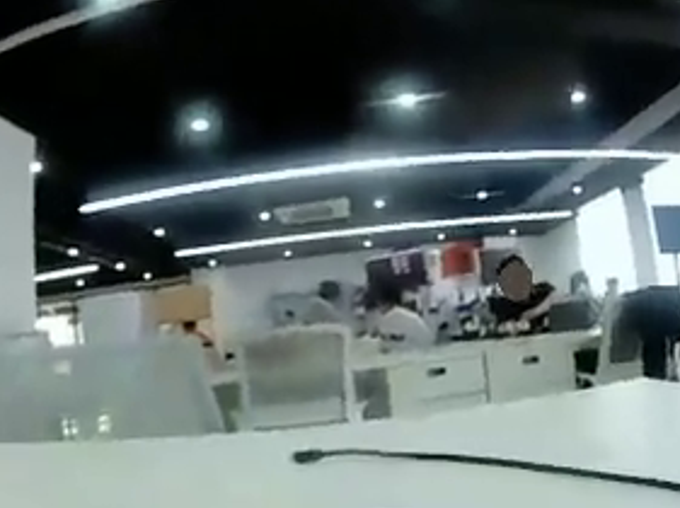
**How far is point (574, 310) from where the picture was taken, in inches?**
Roughly 106.7 inches from the viewpoint.

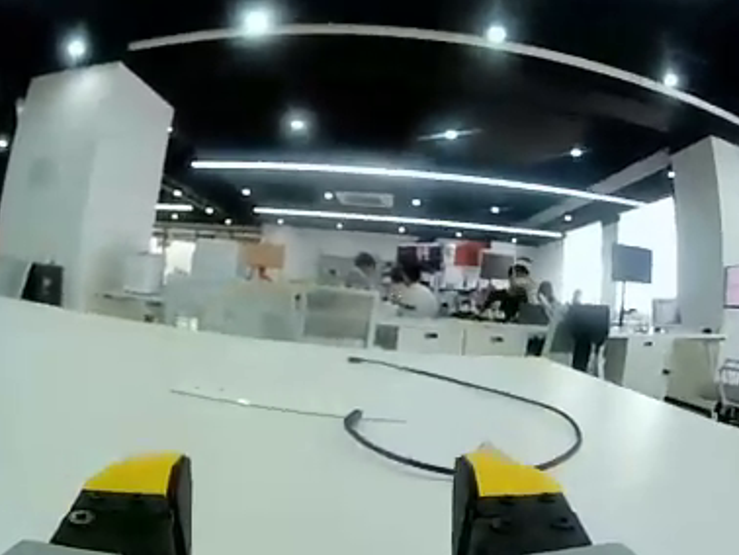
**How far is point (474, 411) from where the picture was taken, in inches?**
Roughly 21.1 inches from the viewpoint.

